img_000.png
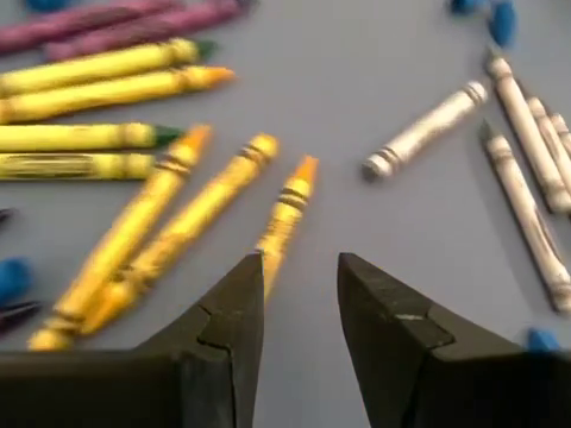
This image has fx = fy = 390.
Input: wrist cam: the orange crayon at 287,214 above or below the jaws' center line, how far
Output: 0.006 m up
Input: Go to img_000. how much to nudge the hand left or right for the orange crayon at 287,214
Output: 0.003 m to the left
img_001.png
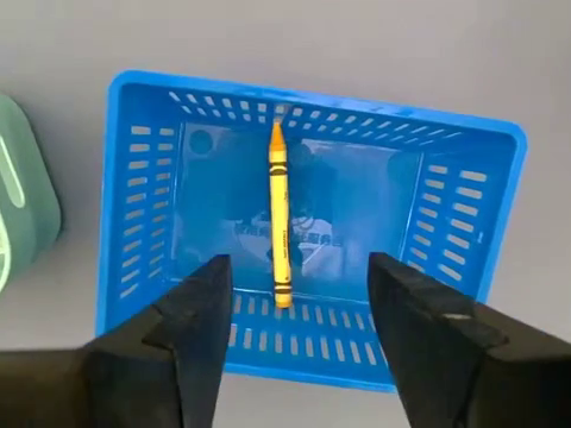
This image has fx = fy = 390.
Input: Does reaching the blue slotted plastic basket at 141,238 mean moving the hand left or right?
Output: Left
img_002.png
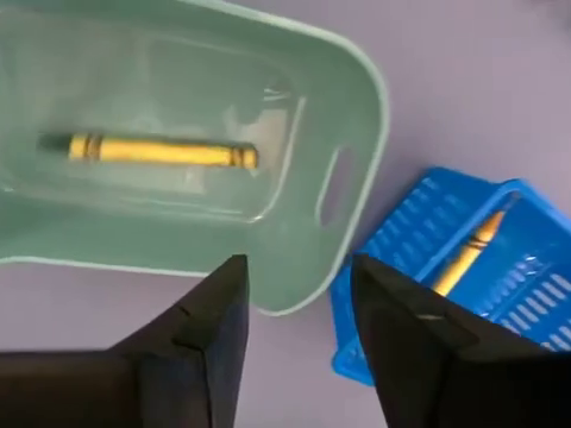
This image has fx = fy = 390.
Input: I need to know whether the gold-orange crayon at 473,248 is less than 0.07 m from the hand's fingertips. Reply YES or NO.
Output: NO
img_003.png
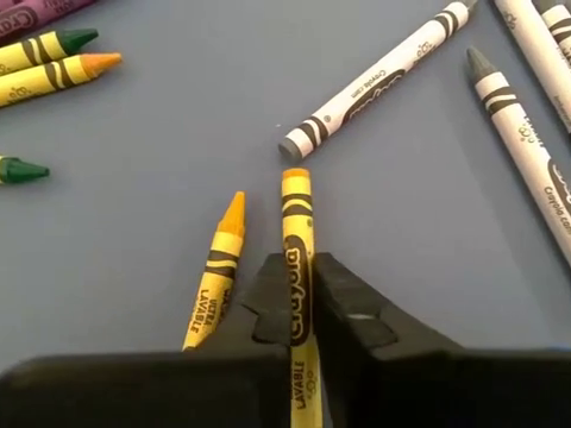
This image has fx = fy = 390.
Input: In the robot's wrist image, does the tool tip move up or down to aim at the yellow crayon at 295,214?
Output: Up
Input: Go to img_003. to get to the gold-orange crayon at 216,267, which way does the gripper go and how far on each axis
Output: 0.023 m to the left, 0.006 m up and 0.004 m back
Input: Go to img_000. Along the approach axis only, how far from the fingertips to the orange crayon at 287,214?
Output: 0.034 m
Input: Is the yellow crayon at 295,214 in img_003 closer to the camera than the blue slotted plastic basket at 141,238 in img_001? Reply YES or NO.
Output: YES
